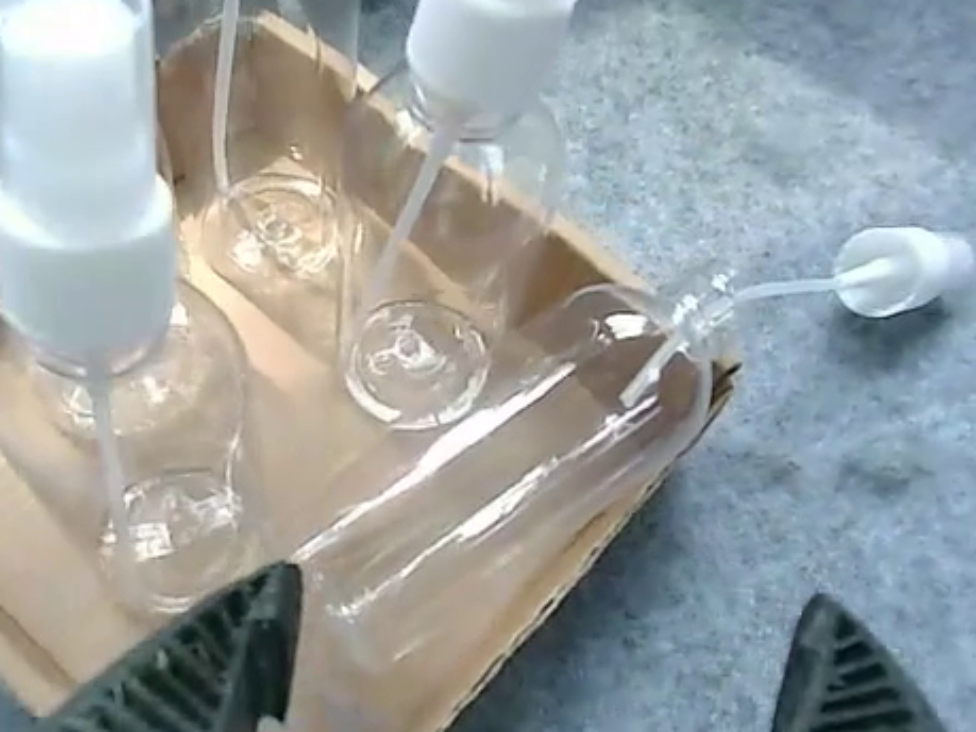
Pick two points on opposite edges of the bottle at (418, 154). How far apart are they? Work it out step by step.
Physical span ≈ 4.1 cm
Edge pixels: (340, 145), (562, 173)
Span in the image = √((562 − 340)² + (173 − 145)²) = 224 px
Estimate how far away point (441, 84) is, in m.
0.148
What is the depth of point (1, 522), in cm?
22.6
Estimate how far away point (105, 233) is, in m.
0.122
